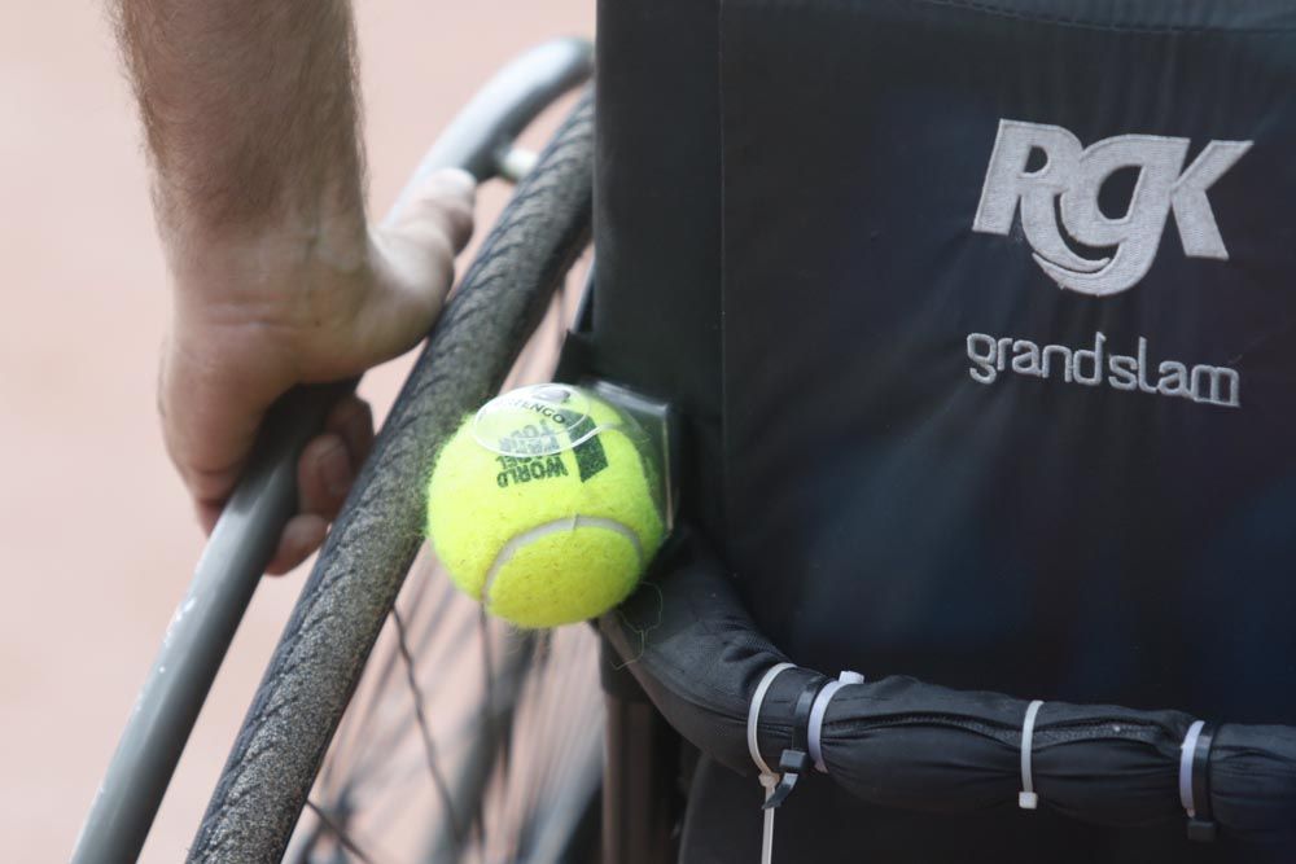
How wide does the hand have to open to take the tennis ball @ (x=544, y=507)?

It measures about 6.7cm.

